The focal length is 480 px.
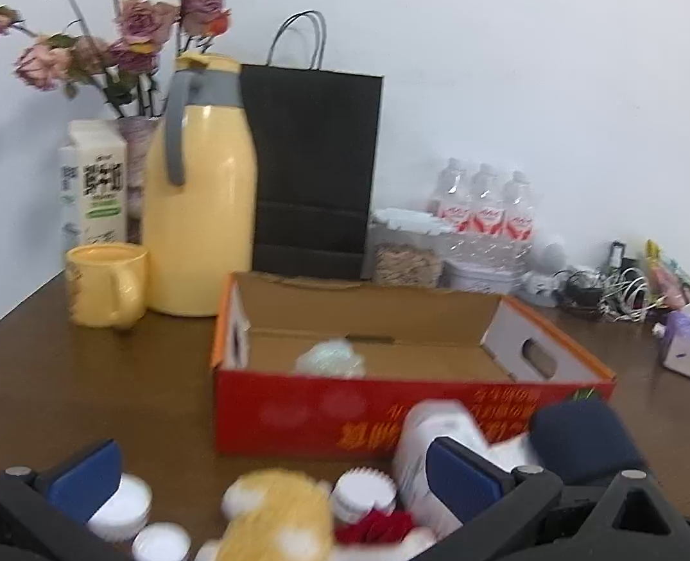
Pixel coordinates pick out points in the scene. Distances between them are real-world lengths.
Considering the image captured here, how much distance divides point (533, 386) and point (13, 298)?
88.0 centimetres

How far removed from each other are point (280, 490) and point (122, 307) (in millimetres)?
318

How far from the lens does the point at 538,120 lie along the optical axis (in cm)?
82.5

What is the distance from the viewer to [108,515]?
218 millimetres

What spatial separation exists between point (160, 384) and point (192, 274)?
0.583ft

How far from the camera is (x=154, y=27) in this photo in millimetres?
502

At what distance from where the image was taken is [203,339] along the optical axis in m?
0.500

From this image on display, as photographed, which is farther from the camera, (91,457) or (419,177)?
(419,177)

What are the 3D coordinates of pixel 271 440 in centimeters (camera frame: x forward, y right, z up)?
(31.4, -4.9, -10.9)

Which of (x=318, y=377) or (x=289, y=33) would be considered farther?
(x=289, y=33)

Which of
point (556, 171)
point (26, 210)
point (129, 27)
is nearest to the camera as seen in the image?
point (129, 27)

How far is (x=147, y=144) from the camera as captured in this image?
23.80 inches

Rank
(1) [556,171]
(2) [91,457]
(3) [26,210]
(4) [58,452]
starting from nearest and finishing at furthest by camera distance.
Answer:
(2) [91,457]
(4) [58,452]
(3) [26,210]
(1) [556,171]

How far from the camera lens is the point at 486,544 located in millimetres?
68

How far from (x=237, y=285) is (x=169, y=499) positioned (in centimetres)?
28.0

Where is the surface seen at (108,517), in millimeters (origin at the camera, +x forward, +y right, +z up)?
(217, -127, -130)

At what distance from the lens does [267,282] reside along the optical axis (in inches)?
20.31

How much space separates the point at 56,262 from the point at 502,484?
2.837 feet

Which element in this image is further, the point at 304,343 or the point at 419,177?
the point at 419,177

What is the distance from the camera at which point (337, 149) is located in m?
0.675

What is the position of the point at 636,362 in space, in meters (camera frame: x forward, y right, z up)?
(0.627, 0.450, -0.112)

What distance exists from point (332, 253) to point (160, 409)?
15.87 inches

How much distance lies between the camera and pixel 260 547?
0.576 feet
